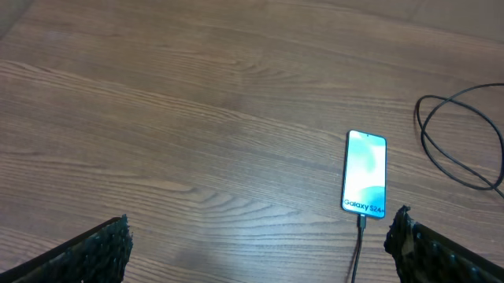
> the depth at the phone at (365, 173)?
The phone at (365, 173) sits about 46.3 cm away.
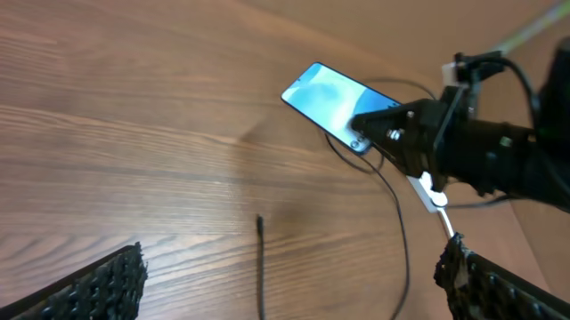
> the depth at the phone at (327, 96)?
The phone at (327, 96) sits about 36.1 cm away.
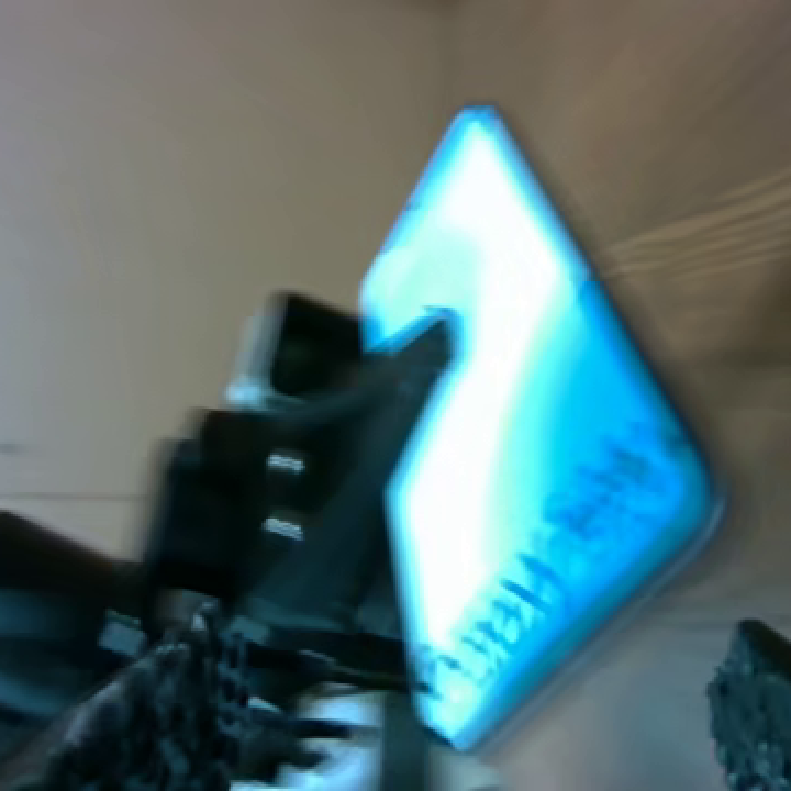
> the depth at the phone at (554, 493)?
The phone at (554, 493) sits about 12.5 cm away.
